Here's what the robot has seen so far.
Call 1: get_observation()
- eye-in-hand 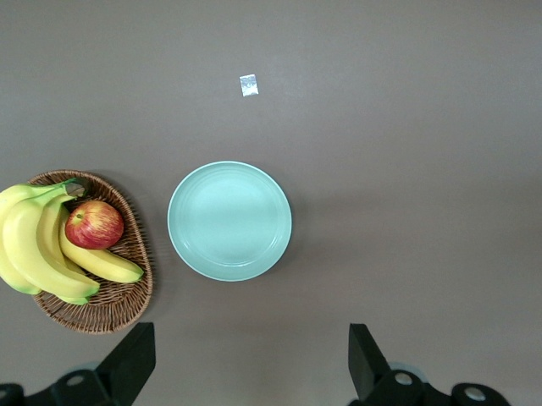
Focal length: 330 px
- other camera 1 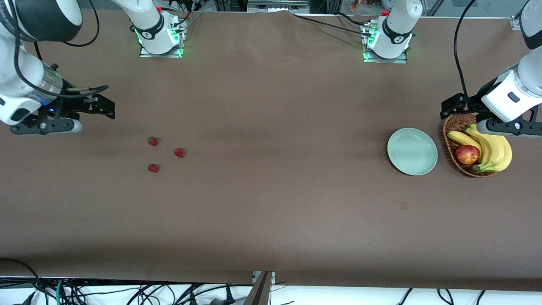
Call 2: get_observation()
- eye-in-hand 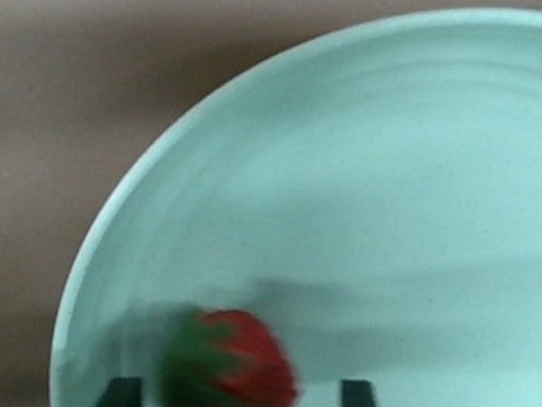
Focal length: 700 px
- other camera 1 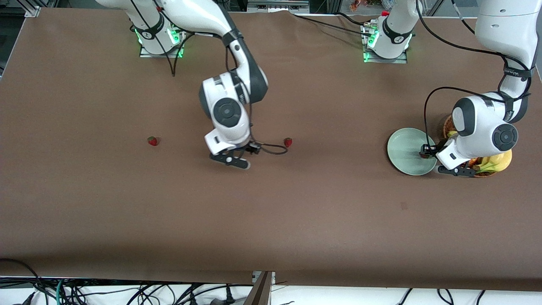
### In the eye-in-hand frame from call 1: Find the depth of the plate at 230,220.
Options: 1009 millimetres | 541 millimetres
541 millimetres

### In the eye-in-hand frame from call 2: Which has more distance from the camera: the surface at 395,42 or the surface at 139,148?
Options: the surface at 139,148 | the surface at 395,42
the surface at 139,148

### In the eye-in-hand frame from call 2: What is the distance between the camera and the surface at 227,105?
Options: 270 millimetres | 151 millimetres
151 millimetres

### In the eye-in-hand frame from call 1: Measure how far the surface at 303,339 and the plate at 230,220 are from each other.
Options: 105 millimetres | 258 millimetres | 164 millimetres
258 millimetres

